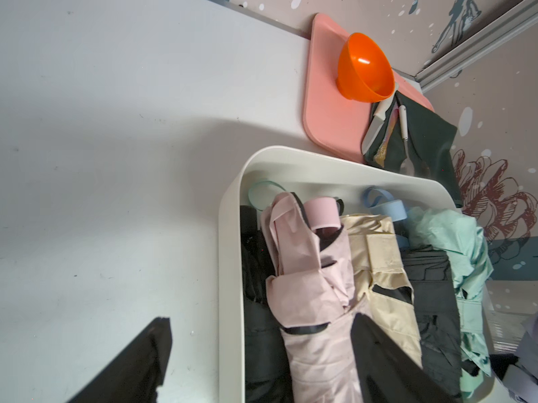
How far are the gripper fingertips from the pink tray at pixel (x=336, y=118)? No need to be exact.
About 360 millimetres.
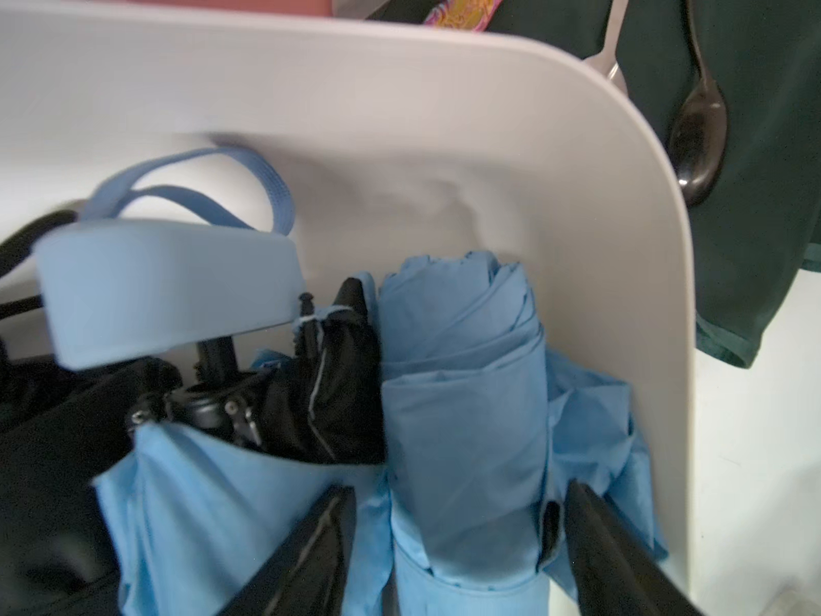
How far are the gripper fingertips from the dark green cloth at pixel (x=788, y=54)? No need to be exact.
About 260 millimetres.
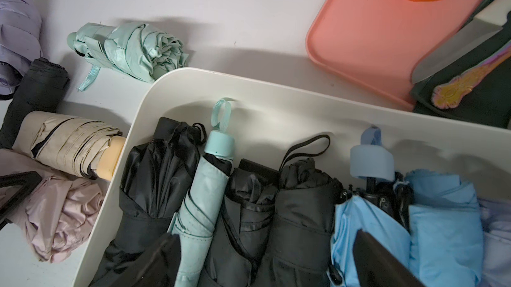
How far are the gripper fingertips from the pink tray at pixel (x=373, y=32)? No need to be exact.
About 266 millimetres.
